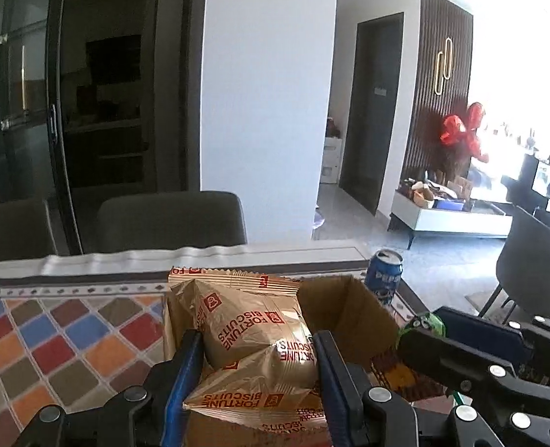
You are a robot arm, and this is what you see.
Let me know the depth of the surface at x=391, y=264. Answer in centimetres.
48.5 cm
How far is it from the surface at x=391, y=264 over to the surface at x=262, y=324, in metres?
0.432 m
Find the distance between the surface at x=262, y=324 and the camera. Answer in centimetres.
10.4 cm
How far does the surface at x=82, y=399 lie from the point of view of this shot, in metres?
0.293 m
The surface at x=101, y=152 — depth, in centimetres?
285.7 cm
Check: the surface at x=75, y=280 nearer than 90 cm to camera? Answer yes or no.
yes
